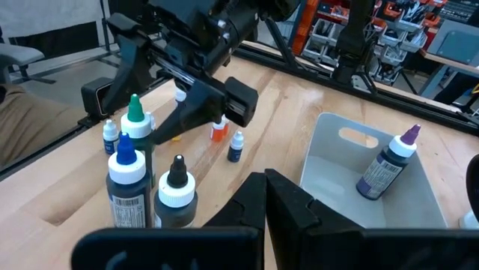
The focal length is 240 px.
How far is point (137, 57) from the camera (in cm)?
24.9
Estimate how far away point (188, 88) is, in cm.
26.2
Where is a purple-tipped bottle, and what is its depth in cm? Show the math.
Pixel: (391, 160)
Edge pixels: (363, 195), (420, 126)
Size in pixels = sqrt((420 - 363)^2 + (195 - 126)^2) = 89 px
Real size: about 11.7 cm
Distance = focal length * real size / size in pixels = 240 * 11.7 / 89 = 31.6 cm
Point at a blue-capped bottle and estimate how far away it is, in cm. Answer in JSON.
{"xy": [129, 177], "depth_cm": 18.8}
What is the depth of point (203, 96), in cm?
22.9
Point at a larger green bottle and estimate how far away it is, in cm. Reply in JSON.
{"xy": [135, 121], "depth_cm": 22.9}
